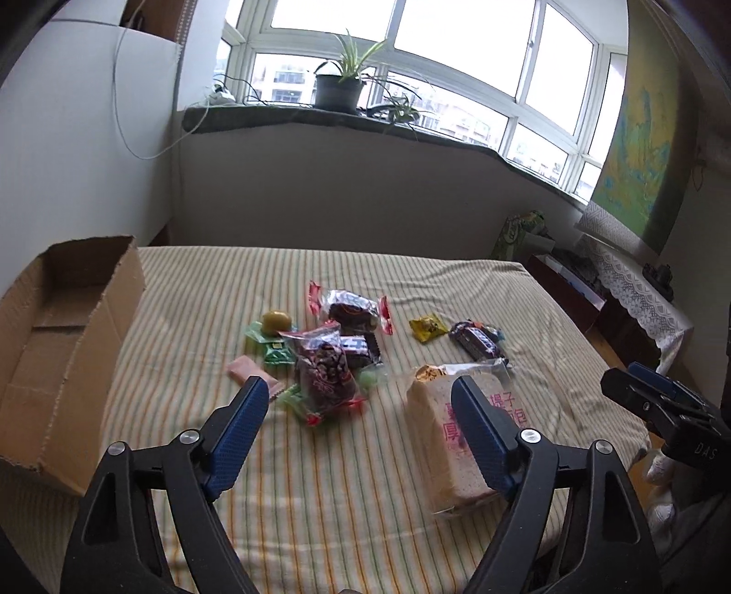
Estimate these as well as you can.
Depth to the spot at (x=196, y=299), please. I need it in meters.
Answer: 0.263
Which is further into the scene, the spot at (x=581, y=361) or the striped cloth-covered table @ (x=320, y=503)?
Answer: spot at (x=581, y=361)
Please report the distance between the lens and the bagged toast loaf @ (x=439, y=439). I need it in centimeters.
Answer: 16.7
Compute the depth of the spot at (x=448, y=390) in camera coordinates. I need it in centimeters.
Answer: 19.2
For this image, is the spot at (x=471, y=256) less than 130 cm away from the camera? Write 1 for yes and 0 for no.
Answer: 1
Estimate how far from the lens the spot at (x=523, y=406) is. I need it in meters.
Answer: 0.234
